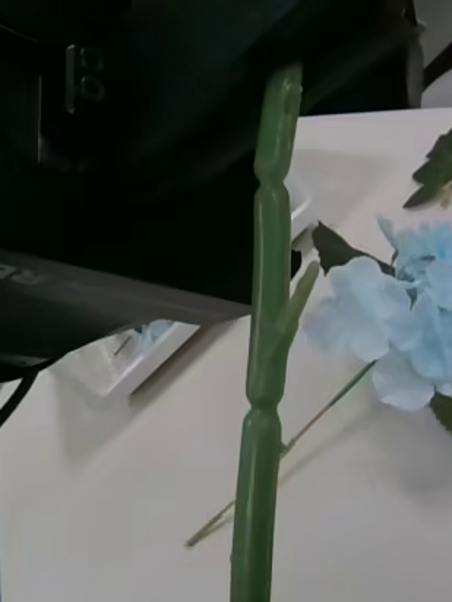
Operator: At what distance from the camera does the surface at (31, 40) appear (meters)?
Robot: 0.123 meters
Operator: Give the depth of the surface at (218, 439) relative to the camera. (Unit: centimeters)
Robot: 51.6 centimeters
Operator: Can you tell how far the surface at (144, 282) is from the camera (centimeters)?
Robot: 11.7 centimeters
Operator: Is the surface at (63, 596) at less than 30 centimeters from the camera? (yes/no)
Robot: No
